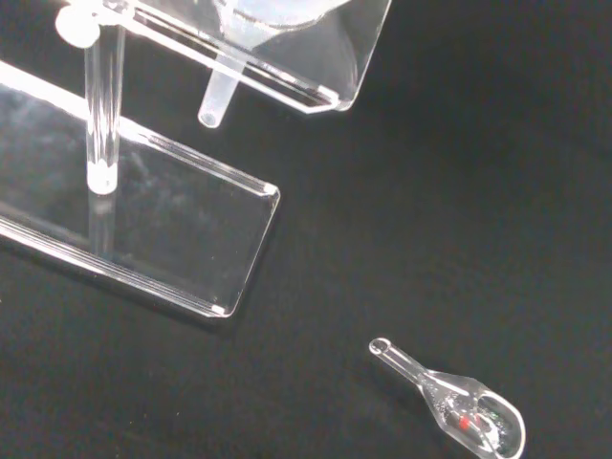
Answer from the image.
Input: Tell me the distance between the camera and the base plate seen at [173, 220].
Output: about 35.8 cm
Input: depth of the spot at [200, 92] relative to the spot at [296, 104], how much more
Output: about 21.4 cm
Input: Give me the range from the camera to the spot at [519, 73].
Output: about 52.6 cm
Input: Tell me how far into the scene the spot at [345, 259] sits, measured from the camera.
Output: about 38.4 cm
